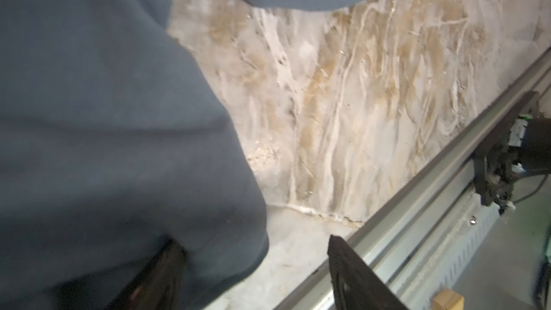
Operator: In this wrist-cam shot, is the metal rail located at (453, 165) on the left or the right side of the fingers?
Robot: Right
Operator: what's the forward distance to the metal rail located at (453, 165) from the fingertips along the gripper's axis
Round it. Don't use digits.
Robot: Twelve centimetres
